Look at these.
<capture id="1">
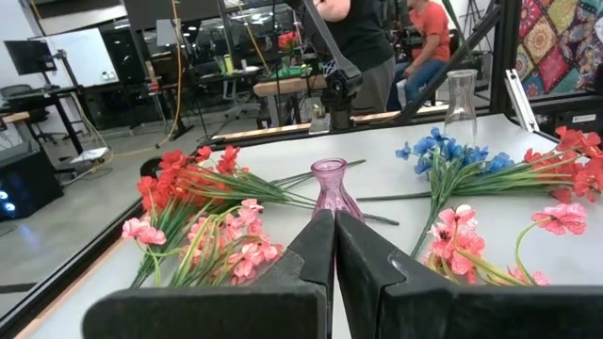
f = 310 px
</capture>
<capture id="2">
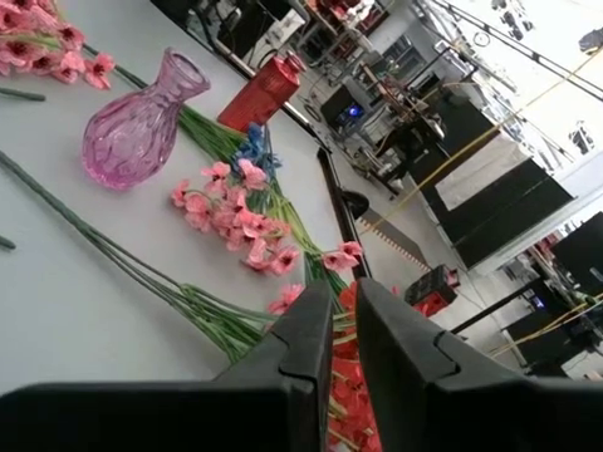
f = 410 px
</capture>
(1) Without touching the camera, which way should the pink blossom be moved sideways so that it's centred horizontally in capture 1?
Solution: Left
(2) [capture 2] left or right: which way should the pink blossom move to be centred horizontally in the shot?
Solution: Right
